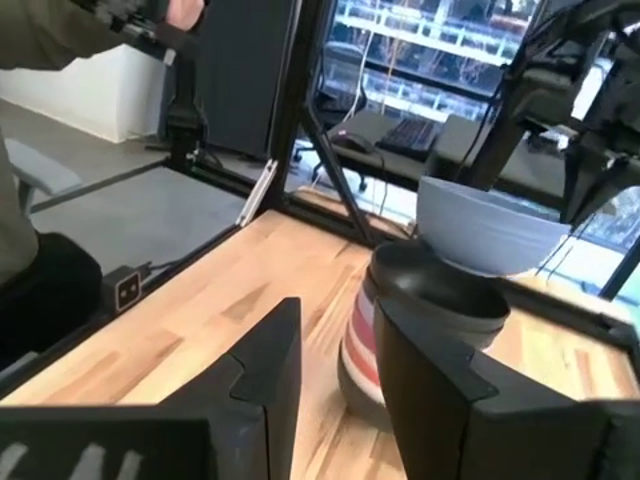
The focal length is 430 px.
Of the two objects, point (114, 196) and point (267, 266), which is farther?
point (114, 196)

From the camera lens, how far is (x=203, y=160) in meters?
1.014

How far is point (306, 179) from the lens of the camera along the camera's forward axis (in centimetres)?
100.9

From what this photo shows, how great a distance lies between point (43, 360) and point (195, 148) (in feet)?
2.044

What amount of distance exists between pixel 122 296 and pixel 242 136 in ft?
9.622

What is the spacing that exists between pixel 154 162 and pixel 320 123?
256.3 centimetres

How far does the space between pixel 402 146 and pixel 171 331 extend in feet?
3.094

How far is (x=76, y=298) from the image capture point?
92.3cm

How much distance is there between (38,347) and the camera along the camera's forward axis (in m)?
0.887

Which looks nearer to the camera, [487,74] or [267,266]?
[267,266]

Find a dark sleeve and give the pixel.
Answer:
(16, 32)

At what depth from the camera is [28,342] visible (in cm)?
85.9

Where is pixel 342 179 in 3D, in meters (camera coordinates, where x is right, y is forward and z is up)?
(0.043, 0.867, 0.121)

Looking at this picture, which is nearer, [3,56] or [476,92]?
[3,56]

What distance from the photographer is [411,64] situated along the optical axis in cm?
351.9

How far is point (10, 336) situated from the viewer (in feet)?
2.652

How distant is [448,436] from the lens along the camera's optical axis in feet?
0.212

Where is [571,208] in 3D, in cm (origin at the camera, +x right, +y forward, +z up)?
(25.0, 44.0, 3.1)
